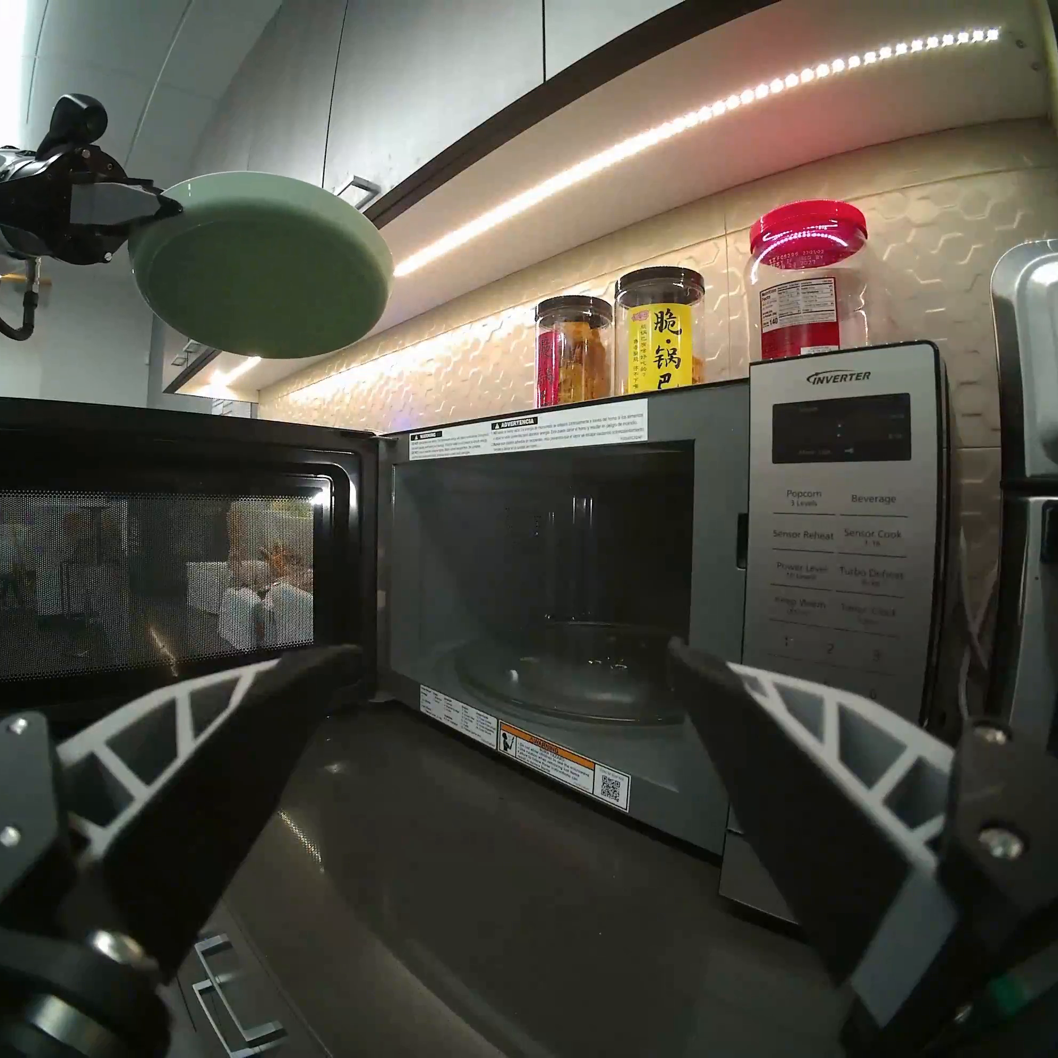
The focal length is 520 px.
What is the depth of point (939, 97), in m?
0.388
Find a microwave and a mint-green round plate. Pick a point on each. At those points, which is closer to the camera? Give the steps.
Microwave: pixel (514, 567), depth ≈ 71.3 cm
Mint-green round plate: pixel (267, 266), depth ≈ 31.6 cm
Comparison: 31.6 < 71.3
Closer to the camera: mint-green round plate
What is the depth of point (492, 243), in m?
0.820
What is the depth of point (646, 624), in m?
0.711
